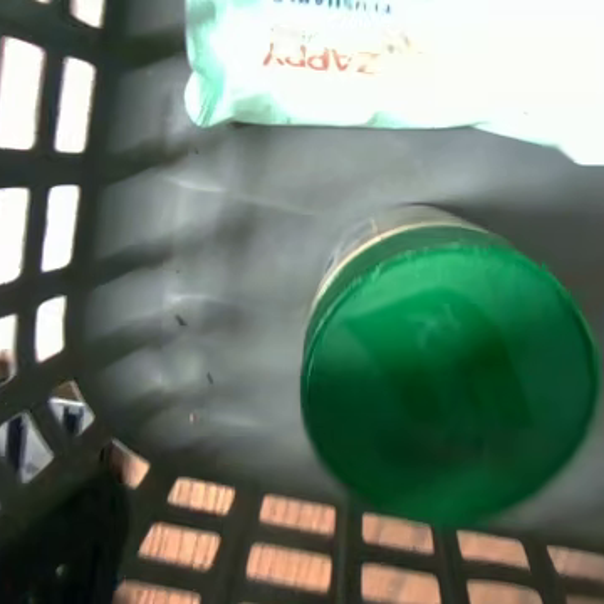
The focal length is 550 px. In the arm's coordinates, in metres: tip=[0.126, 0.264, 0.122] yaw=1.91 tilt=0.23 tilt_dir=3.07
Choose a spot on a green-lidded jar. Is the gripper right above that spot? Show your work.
Green-lidded jar: at (448, 380)
Spot straight below the gripper: (372, 439)
Offset right in the picture ≈ 0.015 m
Offset up in the picture ≈ 0.013 m
Picture right, in the arm's axes = (cos(yaw), sin(yaw)) = (cos(1.91), sin(1.91)) = (-0.333, 0.943)
Picture up, in the arm's axes = (-sin(yaw), cos(yaw)) = (-0.943, -0.333)
Move = offset right × picture right + offset up × picture up = 0.015 × (-0.333, 0.943) + 0.013 × (-0.943, -0.333) = (-0.017, 0.010) m
Goal = tip + move = (0.126, 0.264) + (-0.017, 0.010) = (0.109, 0.274) m
Length of the move = √((-0.017)² + 0.010²) = 0.01972 m
Lined up (within 0.02 m)? 0.01972 < 0.02, so yes
